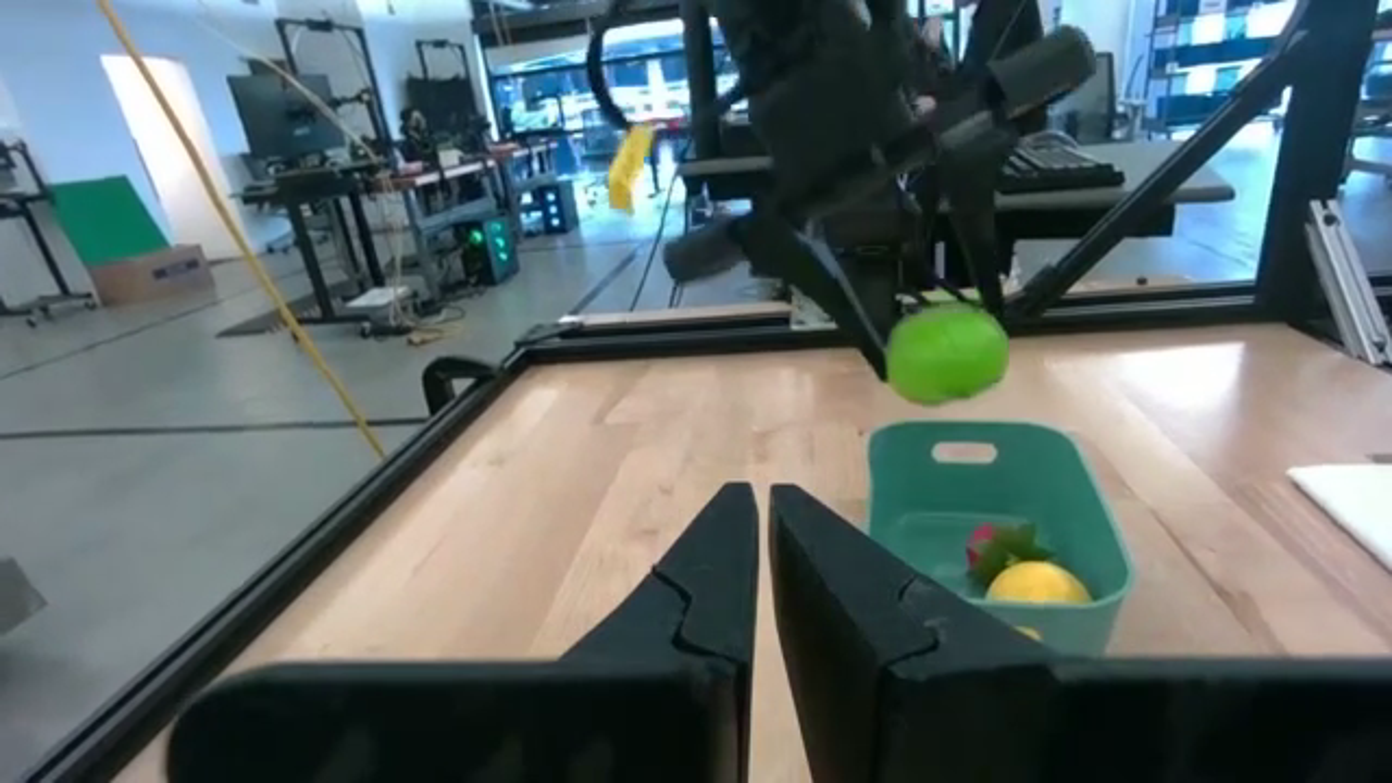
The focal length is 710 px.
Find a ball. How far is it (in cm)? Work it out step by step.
Position in the image: (949, 346)
Edge pixels: (888, 354), (1008, 354)
Size in pixels = 1008 − 888 = 120 px
Physical size ≈ 4.8 cm
Depth = focal length × physical size ÷ size in pixels = 710 × 4.8 ÷ 120 = 28.4 cm
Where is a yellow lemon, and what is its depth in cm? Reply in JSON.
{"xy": [1036, 583], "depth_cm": 28.5}
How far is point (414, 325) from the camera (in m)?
3.700
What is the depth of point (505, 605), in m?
0.379
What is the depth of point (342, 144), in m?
3.715
